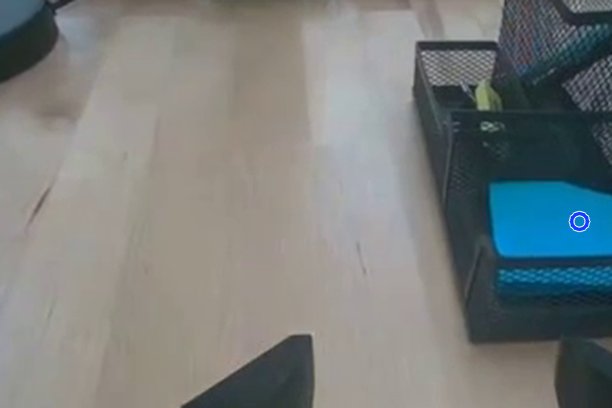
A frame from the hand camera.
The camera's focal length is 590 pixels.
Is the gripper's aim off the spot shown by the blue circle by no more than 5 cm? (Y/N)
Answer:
N.
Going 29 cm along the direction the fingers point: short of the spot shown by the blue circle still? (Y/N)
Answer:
N.
